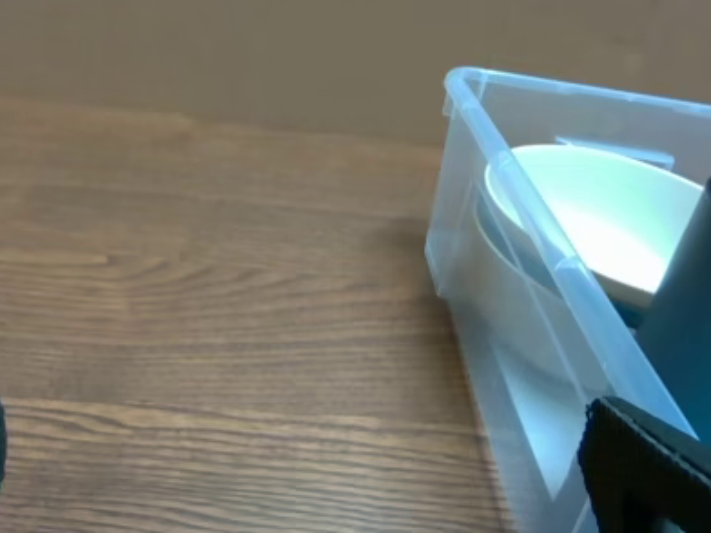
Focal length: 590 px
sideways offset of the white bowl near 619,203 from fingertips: Right: 22.6 centimetres
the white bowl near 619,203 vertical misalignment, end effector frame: Down: 10.6 centimetres
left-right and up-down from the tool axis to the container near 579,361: Right: 10.3 centimetres, down: 7.2 centimetres
